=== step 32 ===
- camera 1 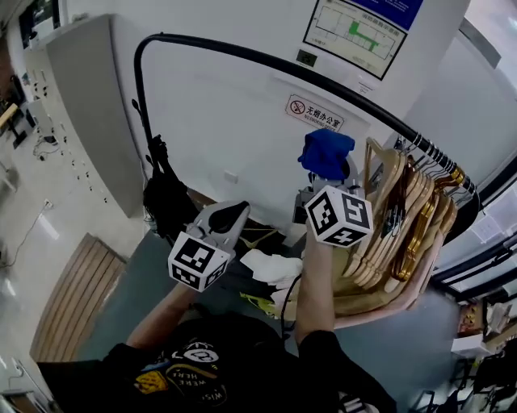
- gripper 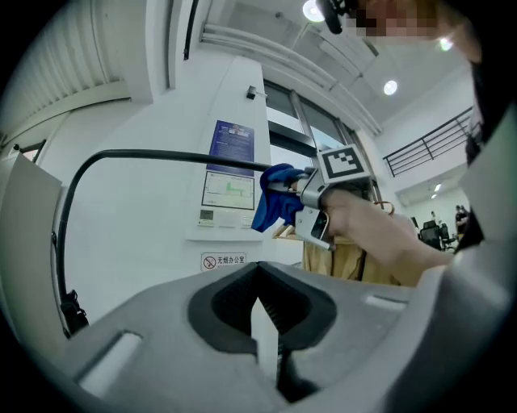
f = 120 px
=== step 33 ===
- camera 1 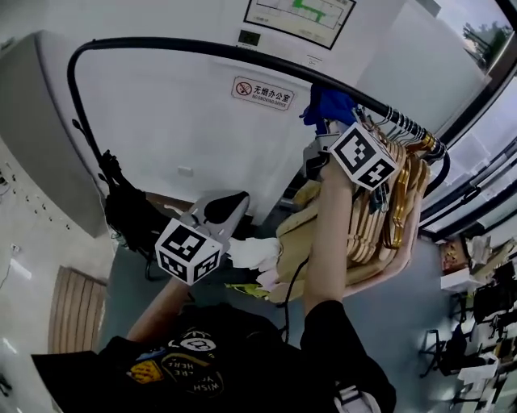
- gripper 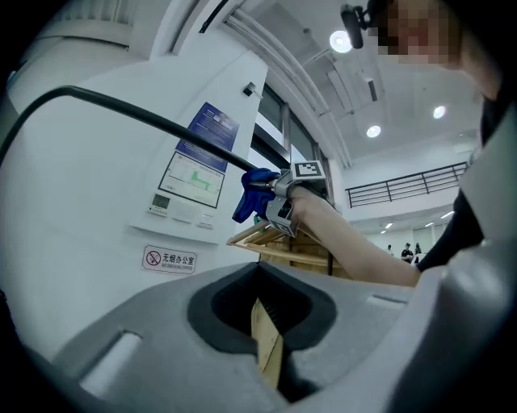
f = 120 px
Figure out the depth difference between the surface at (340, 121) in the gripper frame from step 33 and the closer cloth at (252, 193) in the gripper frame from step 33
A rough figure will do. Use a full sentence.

The depth of the surface at (340, 121) in the gripper frame from step 33 exceeds that of the cloth at (252, 193) in the gripper frame from step 33 by 2744 millimetres.

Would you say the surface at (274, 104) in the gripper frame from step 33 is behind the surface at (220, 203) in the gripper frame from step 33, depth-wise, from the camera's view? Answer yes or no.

yes

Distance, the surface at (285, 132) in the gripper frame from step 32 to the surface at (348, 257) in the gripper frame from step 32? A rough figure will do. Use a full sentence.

In the real scene, the surface at (285, 132) in the gripper frame from step 32 and the surface at (348, 257) in the gripper frame from step 32 are separated by 1567 millimetres, point to point.

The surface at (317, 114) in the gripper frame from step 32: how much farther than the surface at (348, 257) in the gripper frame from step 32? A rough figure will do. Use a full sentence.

Compared with the surface at (348, 257) in the gripper frame from step 32, the surface at (317, 114) in the gripper frame from step 32 is farther from the lens by 2137 millimetres.

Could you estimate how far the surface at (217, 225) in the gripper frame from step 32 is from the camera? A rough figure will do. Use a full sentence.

The scene depth at the surface at (217, 225) in the gripper frame from step 32 is 615 millimetres.

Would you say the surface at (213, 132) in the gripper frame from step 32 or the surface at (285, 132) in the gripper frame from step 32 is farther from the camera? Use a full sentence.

Of the pair the surface at (213, 132) in the gripper frame from step 32 and the surface at (285, 132) in the gripper frame from step 32, the one farther out is the surface at (285, 132) in the gripper frame from step 32.

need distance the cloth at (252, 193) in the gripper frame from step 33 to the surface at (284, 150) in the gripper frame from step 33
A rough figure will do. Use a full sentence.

Measured point to point, the cloth at (252, 193) in the gripper frame from step 33 and the surface at (284, 150) in the gripper frame from step 33 are 1682 millimetres apart.

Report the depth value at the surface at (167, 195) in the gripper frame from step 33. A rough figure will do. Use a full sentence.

The picture puts the surface at (167, 195) in the gripper frame from step 33 at a depth of 466 millimetres.

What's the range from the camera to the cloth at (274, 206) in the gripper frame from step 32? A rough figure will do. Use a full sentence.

Along the camera's viewing axis, the cloth at (274, 206) in the gripper frame from step 32 is 250 millimetres out.

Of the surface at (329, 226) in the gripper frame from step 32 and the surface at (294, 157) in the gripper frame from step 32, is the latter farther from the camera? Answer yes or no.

yes

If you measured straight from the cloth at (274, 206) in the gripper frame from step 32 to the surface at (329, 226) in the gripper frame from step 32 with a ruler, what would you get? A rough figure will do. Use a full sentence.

In the real scene, the cloth at (274, 206) in the gripper frame from step 32 and the surface at (329, 226) in the gripper frame from step 32 are separated by 116 millimetres, point to point.

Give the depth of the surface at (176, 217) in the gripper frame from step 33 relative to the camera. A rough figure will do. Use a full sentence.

Judging by eye, the surface at (176, 217) in the gripper frame from step 33 is 477 millimetres from the camera.

